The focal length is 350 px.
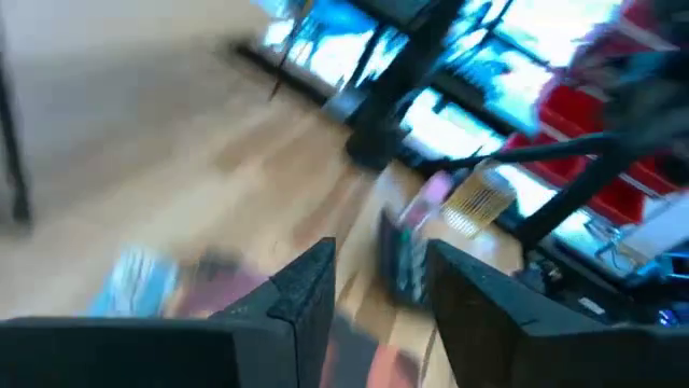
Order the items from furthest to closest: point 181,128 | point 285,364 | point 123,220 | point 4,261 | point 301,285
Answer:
point 181,128 → point 123,220 → point 4,261 → point 301,285 → point 285,364

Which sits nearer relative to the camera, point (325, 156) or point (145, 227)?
point (145, 227)

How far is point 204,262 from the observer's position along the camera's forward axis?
14.91 inches

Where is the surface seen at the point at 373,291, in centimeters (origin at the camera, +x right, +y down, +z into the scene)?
(3.2, 11.9, 44.0)

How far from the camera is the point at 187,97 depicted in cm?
61.1

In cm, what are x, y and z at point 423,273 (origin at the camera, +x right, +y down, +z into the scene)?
(10.6, 10.6, 48.7)

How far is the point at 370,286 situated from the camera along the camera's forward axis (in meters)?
0.45

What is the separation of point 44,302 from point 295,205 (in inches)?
11.47

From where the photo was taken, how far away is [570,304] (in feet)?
2.31

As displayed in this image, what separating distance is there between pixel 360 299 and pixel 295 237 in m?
0.12

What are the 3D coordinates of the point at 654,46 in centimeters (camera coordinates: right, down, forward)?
(33.3, -16.3, 37.5)

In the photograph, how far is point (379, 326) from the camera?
403 millimetres

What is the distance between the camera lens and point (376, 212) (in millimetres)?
568

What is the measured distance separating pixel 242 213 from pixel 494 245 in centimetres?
44.9

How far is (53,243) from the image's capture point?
33.0cm

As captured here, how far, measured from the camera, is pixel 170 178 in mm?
453

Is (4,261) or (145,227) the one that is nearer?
(4,261)

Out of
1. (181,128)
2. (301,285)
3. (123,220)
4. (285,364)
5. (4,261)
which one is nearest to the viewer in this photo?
(285,364)

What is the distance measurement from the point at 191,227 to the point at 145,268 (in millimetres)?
72

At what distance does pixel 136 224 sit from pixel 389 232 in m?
0.34

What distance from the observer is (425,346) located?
0.41 m

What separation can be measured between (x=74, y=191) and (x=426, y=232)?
0.48 metres

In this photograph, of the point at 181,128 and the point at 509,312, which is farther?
the point at 181,128
